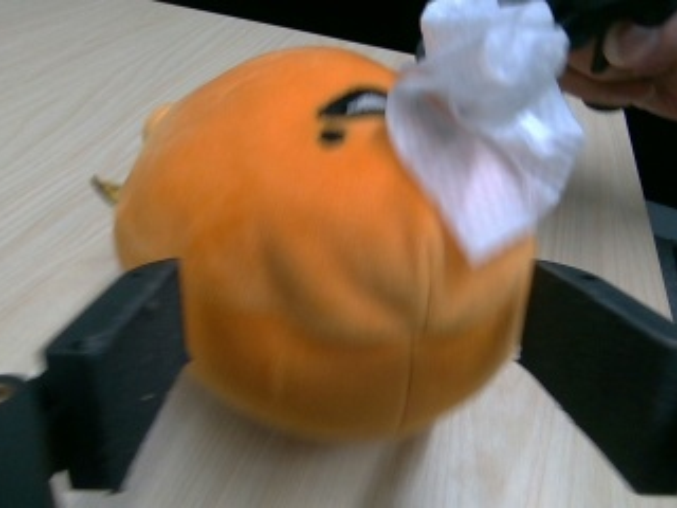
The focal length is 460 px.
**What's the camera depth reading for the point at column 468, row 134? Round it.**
0.11 metres.

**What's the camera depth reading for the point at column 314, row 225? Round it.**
0.10 metres.

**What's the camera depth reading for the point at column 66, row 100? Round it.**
0.30 metres.

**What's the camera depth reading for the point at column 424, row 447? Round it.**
0.15 metres.

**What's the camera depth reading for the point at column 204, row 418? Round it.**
0.15 metres.

